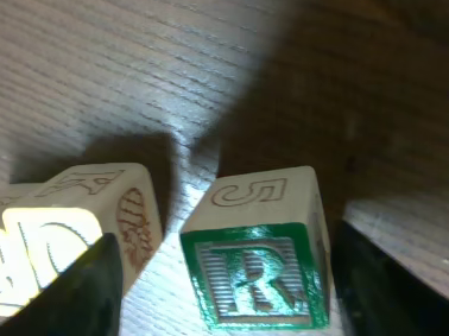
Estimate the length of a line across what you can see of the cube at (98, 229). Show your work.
Actual size ≈ 3.9 cm
Opposite edges: (21, 245), (158, 218)
Size in pixels = √((158 − 21)² + (245 − 218)²) = 140 px
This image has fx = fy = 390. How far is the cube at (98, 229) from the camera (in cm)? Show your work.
Depth = focal length × actual size / size in pixels = 390 × 3.9 / 140 = 10.9 cm
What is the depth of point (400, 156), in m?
0.099
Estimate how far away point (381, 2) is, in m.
0.091
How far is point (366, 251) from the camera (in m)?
0.076
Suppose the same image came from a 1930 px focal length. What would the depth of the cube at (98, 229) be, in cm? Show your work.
Depth = focal length × actual size / size in pixels = 1930 × 3.9 / 140 = 53.8 cm
